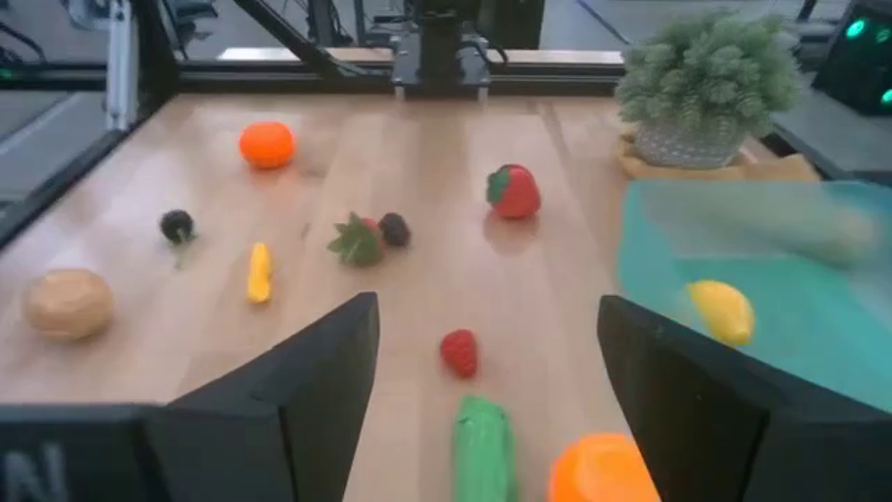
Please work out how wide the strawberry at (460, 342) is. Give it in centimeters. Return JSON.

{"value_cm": 2.2}

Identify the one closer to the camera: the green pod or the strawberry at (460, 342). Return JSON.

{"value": "green pod"}

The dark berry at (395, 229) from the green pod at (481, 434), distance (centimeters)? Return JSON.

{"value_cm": 18.1}

